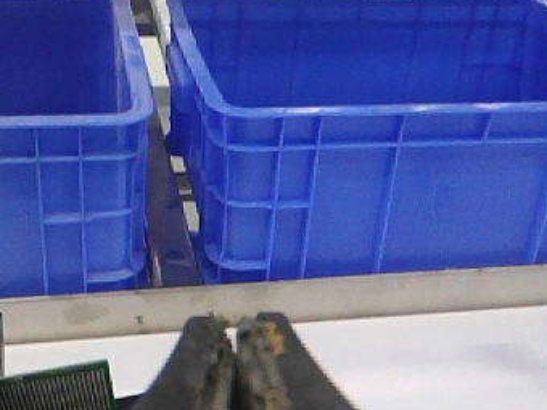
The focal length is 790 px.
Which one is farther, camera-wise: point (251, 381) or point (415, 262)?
point (415, 262)
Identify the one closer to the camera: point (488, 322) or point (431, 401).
point (431, 401)
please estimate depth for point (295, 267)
roughly 640 millimeters
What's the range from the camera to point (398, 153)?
roughly 604 millimeters
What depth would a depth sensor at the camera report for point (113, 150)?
roughly 546 millimeters
